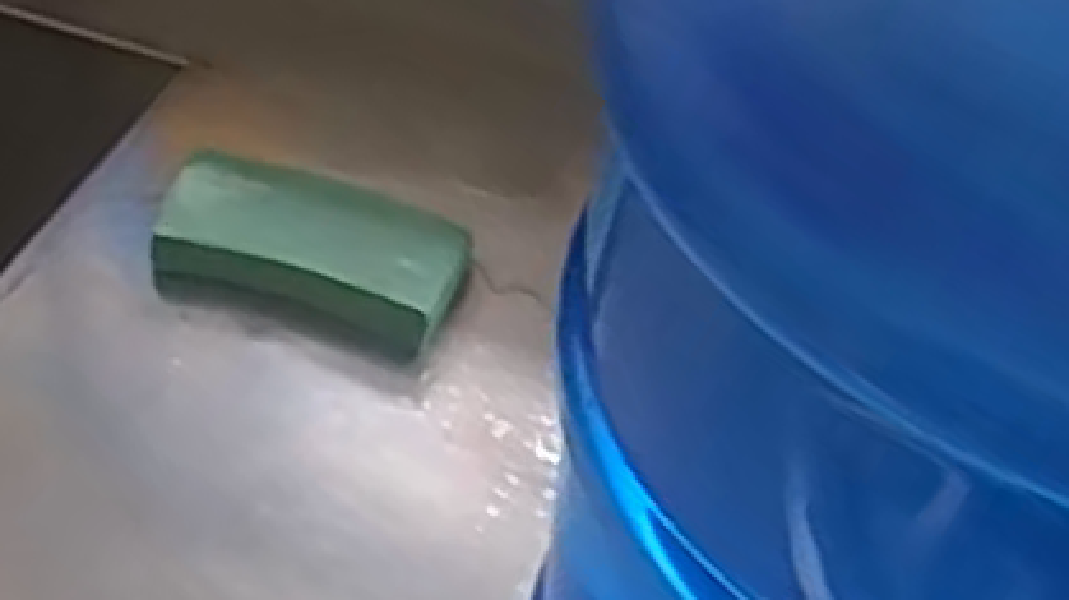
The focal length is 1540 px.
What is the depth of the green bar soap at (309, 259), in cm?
74.0
